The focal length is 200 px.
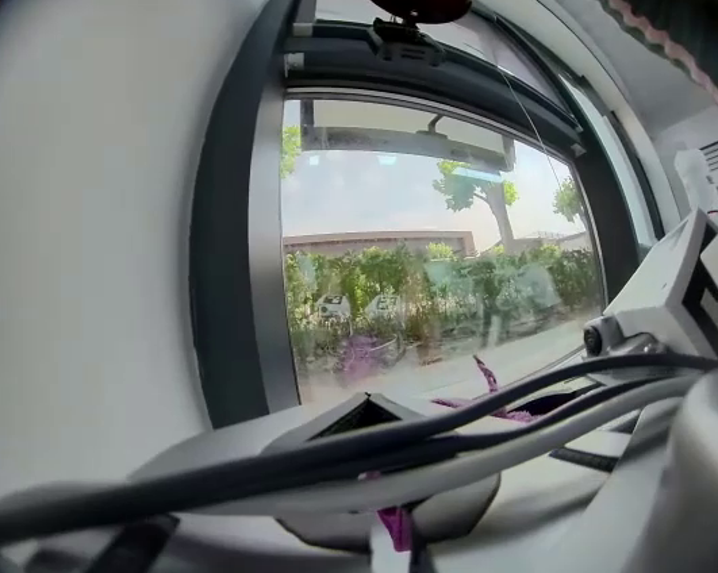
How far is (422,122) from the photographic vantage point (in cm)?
42.5

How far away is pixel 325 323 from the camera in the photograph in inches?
11.15

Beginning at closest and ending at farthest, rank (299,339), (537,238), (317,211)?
(299,339) < (317,211) < (537,238)

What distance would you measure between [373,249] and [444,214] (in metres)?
0.186

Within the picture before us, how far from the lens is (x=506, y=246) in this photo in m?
0.404

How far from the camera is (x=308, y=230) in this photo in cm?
32.4

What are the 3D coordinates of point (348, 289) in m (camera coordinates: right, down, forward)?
(-0.016, 0.005, 0.305)

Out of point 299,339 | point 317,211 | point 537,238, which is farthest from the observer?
point 537,238

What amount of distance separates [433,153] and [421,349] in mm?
453

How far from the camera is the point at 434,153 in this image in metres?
0.434

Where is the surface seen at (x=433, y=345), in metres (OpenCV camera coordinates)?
(0.117, 0.093, 0.303)

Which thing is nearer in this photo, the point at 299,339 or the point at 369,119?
the point at 299,339

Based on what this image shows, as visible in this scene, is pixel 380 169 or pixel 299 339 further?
pixel 380 169

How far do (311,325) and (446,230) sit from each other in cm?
31.1

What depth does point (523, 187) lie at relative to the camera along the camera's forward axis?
0.482 meters

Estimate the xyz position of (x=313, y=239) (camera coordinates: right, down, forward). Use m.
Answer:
(-0.074, -0.075, 0.320)

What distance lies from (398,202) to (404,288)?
0.178 meters

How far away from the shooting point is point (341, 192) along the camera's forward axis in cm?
36.2

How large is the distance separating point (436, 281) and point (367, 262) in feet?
0.408

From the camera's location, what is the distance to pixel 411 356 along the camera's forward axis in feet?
0.958

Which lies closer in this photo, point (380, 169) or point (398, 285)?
point (398, 285)

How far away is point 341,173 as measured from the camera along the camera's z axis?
1.227 ft

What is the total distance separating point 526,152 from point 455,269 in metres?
0.611
